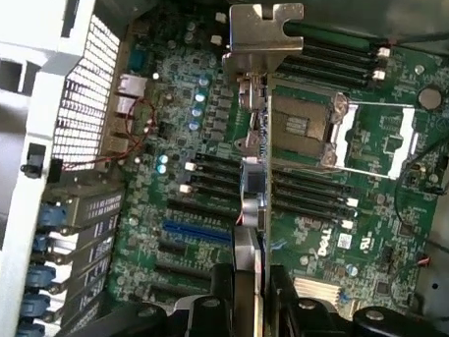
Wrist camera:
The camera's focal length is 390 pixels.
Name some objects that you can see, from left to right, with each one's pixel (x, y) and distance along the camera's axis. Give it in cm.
- blue expansion slot: [31, 305]; 24.6 cm
- blue expansion slot: [38, 276]; 24.6 cm
- blue expansion slot: [40, 241]; 24.8 cm
- blue expansion slot: [49, 215]; 24.4 cm
- blue expansion slot: [190, 230]; 35.7 cm

